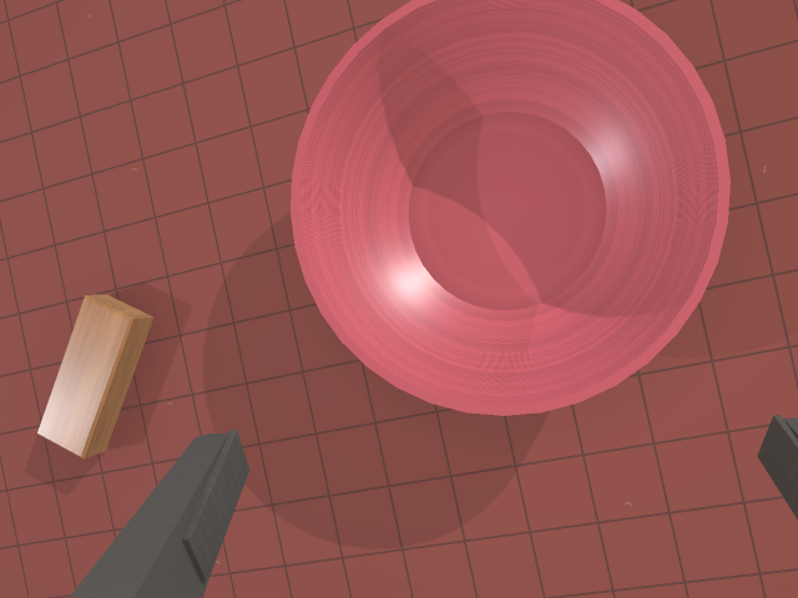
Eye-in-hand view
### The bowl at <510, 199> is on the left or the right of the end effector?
right

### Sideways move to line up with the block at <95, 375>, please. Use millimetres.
left: 148 millimetres

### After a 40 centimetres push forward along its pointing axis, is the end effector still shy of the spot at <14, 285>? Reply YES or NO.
NO

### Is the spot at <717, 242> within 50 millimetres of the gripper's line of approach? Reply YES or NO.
NO

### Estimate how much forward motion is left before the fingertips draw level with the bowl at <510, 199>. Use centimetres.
12.6 centimetres

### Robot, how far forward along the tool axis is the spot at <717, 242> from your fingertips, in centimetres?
7.8 centimetres

